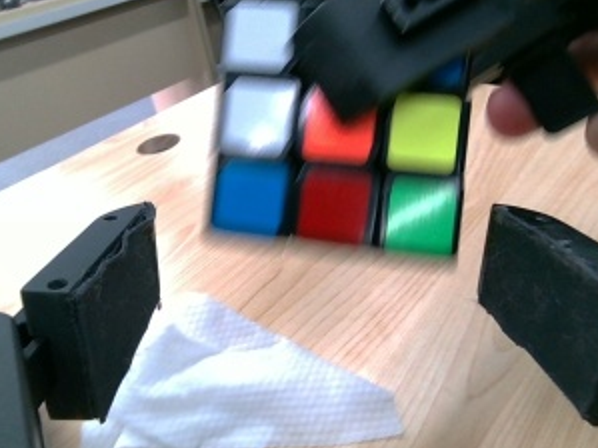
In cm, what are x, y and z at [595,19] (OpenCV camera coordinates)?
(8.6, -6.0, 13.1)

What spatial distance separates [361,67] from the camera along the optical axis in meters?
0.087

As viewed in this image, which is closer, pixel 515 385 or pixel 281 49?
pixel 281 49

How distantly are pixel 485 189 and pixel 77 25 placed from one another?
1554 millimetres

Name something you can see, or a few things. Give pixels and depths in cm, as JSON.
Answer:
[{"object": "cube", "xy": [333, 203], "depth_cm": 9.7}]

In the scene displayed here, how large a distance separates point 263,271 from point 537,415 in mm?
162

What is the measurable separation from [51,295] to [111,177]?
398mm

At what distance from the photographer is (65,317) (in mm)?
63

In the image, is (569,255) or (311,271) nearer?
(569,255)

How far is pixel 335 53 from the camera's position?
0.291ft

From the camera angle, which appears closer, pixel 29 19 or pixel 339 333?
pixel 339 333

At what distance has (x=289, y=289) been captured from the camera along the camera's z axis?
0.265m

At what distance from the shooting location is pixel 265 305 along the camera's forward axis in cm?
25.6

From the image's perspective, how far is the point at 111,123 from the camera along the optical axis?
5.394 feet

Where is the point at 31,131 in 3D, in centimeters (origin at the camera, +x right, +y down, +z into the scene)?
(-90.4, -31.4, 140.6)

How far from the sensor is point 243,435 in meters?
0.193

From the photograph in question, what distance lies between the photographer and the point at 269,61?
0.097 meters

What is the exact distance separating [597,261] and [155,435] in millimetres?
182
